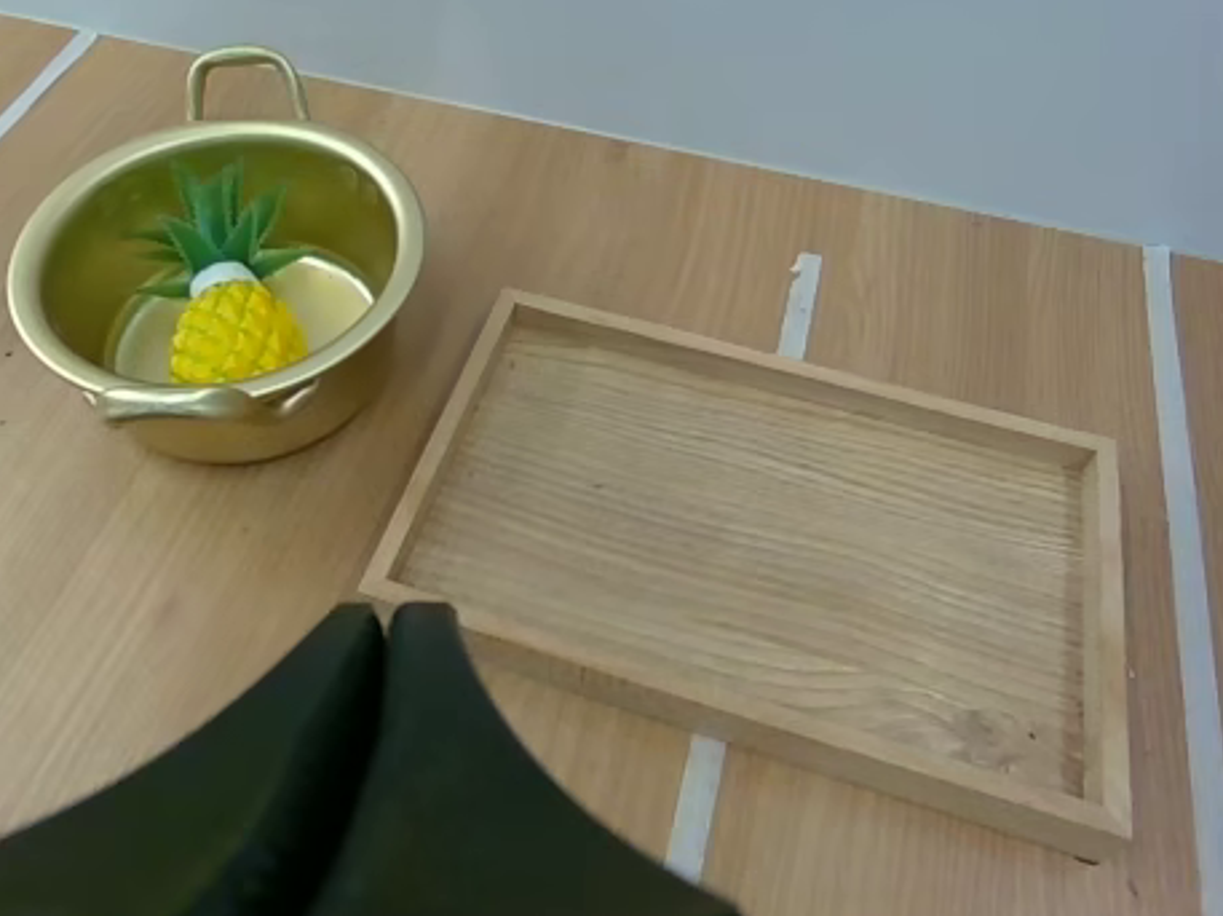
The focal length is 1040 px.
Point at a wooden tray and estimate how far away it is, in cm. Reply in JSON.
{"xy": [836, 571], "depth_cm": 39.3}
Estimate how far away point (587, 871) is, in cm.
6.1
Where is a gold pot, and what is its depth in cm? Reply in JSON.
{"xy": [76, 274], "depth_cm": 44.7}
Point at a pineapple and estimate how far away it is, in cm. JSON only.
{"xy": [236, 330], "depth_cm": 40.9}
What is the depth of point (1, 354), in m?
0.48
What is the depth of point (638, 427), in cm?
43.7
